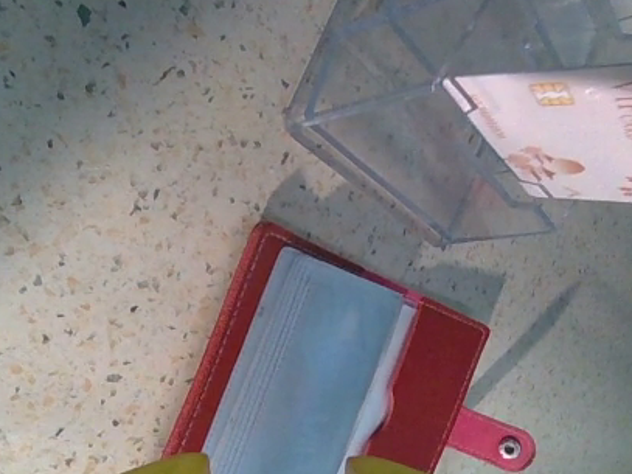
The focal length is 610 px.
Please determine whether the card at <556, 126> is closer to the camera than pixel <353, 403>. yes
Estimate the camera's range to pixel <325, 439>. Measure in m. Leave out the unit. 0.214
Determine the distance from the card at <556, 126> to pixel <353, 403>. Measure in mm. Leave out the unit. 117
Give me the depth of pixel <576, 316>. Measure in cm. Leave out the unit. 39.7
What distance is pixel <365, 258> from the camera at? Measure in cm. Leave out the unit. 22.8
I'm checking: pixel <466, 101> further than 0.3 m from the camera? no
